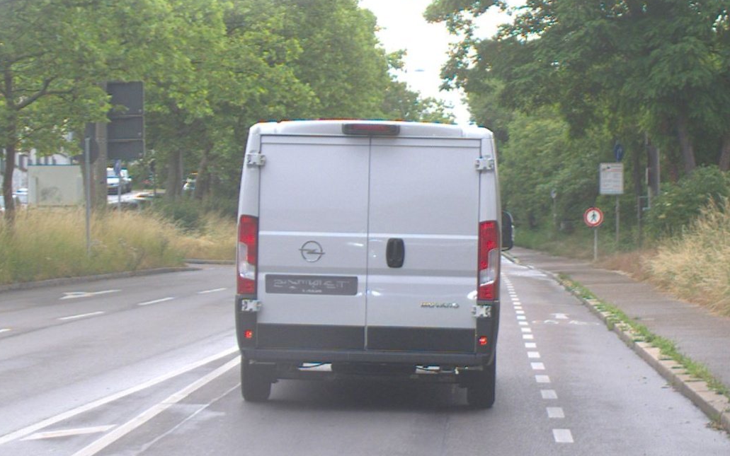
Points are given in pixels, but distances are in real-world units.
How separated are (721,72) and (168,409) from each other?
4065 cm

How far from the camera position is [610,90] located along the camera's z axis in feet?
214

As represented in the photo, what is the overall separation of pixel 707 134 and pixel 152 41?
597 inches

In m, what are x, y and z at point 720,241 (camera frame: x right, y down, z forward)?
(6.36, 0.23, 43.78)

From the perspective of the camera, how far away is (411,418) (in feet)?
57.0

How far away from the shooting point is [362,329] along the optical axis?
17964mm

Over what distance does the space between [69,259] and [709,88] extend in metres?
16.7

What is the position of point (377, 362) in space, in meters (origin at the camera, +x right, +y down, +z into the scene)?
(0.10, 0.99, 18.04)

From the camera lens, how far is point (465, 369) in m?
18.0

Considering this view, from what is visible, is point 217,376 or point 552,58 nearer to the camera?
point 217,376

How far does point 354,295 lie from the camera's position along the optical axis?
17999mm

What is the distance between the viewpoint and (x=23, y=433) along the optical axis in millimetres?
15630

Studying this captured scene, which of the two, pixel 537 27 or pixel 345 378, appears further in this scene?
pixel 537 27

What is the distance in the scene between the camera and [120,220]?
196 feet

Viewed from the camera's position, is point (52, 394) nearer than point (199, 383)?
Yes

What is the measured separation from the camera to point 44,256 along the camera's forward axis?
47.6 m

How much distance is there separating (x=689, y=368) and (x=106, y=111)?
98.4 ft

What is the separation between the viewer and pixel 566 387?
2069cm

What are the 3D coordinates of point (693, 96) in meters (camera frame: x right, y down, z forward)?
(7.80, -3.11, 58.06)

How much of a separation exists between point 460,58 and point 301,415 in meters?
44.7

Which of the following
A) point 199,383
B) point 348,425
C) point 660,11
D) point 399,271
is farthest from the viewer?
point 660,11

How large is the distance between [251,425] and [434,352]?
6.14 feet

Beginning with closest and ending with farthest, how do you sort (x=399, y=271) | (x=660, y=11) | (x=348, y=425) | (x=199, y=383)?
(x=348, y=425) → (x=399, y=271) → (x=199, y=383) → (x=660, y=11)
